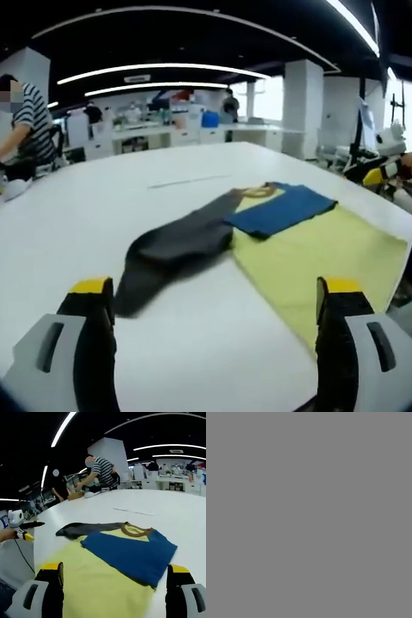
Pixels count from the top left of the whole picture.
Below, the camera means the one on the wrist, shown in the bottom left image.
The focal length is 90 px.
From where the picture was taken, the shirt at (96, 579) is about 19cm away.
From where the picture was taken, the point at (130, 597) is about 12cm away.
From where the picture was taken, the point at (188, 506) is about 38cm away.
